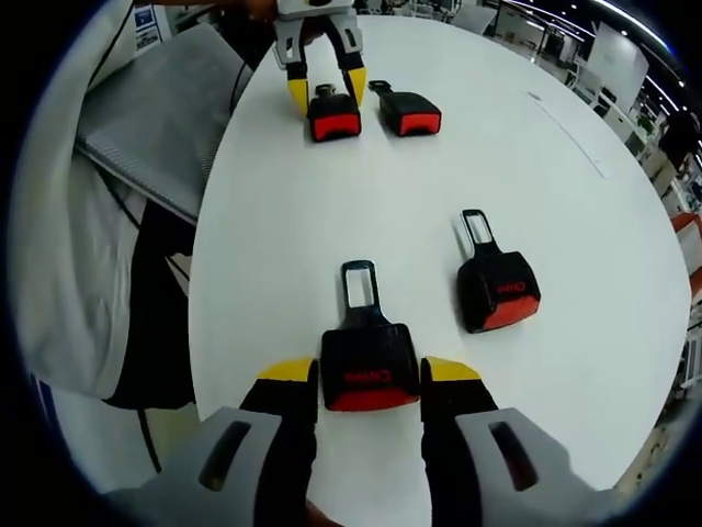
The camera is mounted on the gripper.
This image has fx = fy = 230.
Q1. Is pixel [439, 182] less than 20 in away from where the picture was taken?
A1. yes

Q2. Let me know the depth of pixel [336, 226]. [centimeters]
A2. About 17.4 cm.

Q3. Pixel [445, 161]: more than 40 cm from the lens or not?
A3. no

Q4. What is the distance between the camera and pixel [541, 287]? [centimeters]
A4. 14.9 cm, roughly.

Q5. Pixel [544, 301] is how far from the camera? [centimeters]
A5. The depth is 14.4 cm.

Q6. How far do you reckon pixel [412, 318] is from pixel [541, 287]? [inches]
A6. It comes to 4.7 in.

